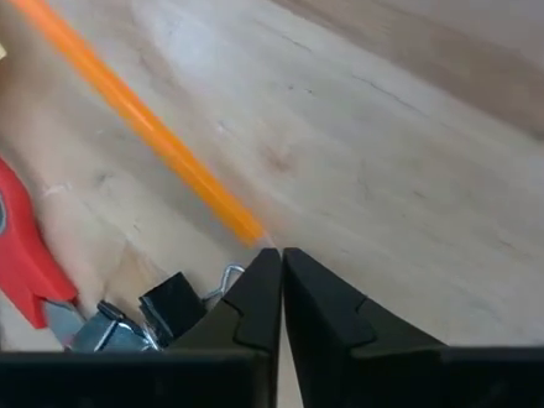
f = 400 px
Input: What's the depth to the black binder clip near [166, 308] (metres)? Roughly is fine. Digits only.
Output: 0.12
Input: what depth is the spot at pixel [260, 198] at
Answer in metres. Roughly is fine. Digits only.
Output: 0.11
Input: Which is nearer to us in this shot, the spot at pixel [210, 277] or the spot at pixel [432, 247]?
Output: spot at pixel [432, 247]
